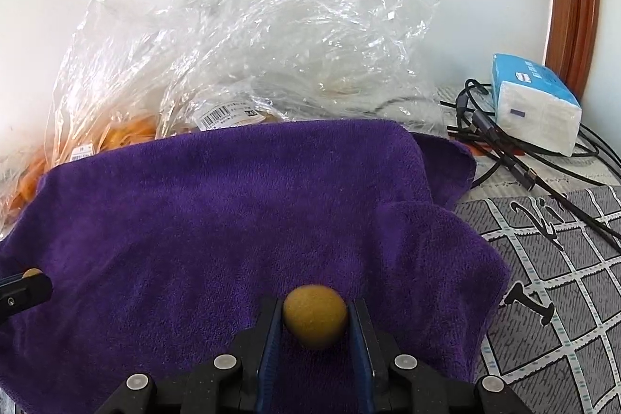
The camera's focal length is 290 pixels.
[request] To move the blue-and-white box at (536, 110) farther from the frame's centre, would a right or left pan of the camera help?
[reply] left
[request] If one arm comes in from the left edge of the photo and another from the right, which arm is nearer to the blue-and-white box at (536, 110), right or left?
[reply] right
